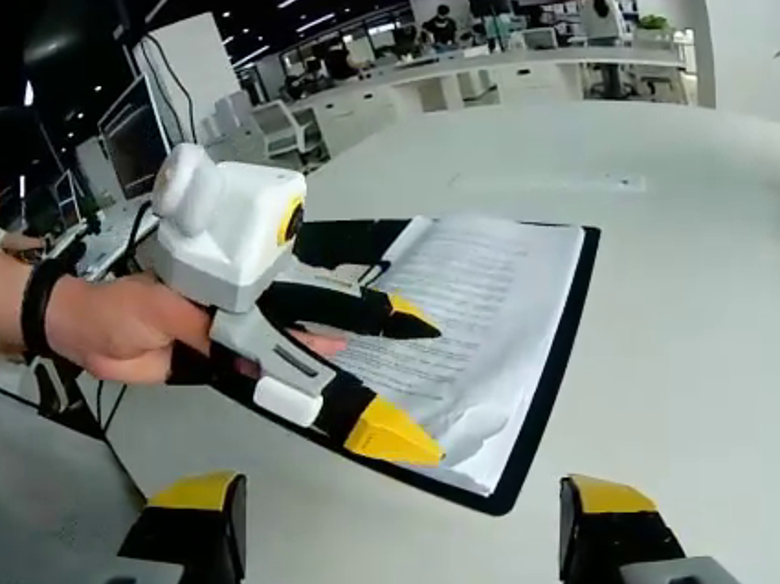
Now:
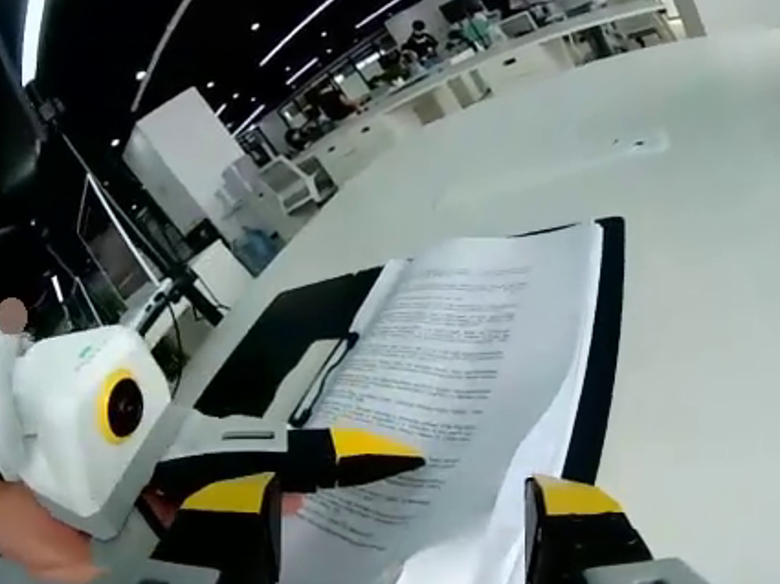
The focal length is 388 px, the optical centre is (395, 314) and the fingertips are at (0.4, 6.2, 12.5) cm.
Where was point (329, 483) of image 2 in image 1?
[376, 331]
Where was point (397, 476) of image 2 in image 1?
[423, 341]
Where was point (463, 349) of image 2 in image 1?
[479, 282]
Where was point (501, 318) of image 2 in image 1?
[508, 269]
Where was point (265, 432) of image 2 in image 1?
[344, 282]
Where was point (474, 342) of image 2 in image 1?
[488, 279]
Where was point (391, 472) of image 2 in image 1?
[422, 336]
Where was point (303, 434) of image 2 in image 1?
[369, 291]
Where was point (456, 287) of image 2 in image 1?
[475, 243]
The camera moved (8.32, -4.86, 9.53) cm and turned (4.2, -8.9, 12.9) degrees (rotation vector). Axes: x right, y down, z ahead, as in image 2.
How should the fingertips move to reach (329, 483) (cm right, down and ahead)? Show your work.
Match in image 1: (376, 331)
Lens distortion: small
Corrected for the turn = (376, 331) rotated by (-4.2, 8.9, -12.9) degrees = (444, 357)
Parallax in y = 357 − 483 = -126 px
Pixels from centre = 357 − 314 = 43 px
Depth = (focal length × move down − pixels from centre × move ahead) / parallax = (388 × (-4.86) − 43 × 9.53) / (-126) = (-1885.68 − 409.79) / (-126) = -2295.47 / (-126) = 18.2 cm
Right of the camera ≈ -3.4 cm
Down from the camera ≈ 8.6 cm
From the fingertips = (right, down, depth) − fingertips = (-3.4, 8.6, 18.2) − (0.4, 6.2, 12.5) = (-3.8, 2.4, 5.7) cm
Between the fingers? no
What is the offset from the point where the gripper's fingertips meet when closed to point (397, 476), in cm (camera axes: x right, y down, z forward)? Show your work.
Match in image 1: (423, 341)
Lens distortion: too large to triangulate
Depth by eye ≈ 19.1 cm
Right of the camera ≈ 0.1 cm
Down from the camera ≈ 8.5 cm
From the fingertips = (right, down, depth) − fingertips = (0.1, 8.5, 19.1) − (0.4, 6.2, 12.5) = (-0.3, 2.3, 6.6) cm
Between the fingers? no
